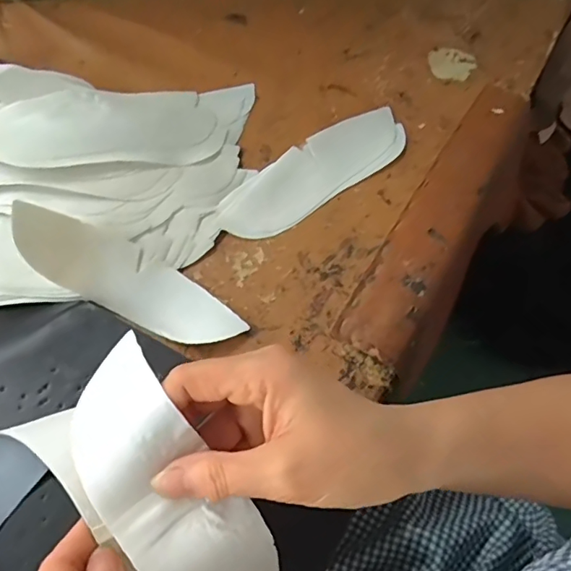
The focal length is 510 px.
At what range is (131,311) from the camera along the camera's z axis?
1.331 feet

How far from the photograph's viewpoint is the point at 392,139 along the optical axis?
1.628 ft

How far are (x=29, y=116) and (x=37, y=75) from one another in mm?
54

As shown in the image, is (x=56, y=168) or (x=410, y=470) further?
(x=56, y=168)

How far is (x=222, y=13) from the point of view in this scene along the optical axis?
0.58 meters

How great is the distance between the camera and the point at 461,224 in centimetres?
45.7

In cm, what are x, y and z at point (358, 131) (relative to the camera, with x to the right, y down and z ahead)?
(7.1, -14.8, 48.8)

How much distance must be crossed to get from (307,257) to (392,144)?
150 millimetres

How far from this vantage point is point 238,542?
0.24m

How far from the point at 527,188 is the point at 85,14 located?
3.208 feet

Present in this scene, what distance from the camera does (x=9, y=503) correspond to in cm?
33.0

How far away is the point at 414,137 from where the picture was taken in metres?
0.51

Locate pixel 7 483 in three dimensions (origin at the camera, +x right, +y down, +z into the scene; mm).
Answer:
(-183, 130, 333)

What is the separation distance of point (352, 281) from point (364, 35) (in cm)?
30.1

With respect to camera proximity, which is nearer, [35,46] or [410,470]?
[410,470]

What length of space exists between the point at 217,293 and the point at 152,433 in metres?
0.20

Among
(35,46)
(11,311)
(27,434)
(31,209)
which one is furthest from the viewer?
(35,46)

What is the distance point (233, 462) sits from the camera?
0.751 ft

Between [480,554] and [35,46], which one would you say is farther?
[35,46]

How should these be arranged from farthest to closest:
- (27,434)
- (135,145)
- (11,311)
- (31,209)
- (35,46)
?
(35,46) > (135,145) > (11,311) > (31,209) > (27,434)

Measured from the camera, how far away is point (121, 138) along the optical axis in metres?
0.45

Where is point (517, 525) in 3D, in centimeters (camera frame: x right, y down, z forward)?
(19.9, 20.6, 43.5)

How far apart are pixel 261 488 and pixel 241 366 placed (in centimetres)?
5.4
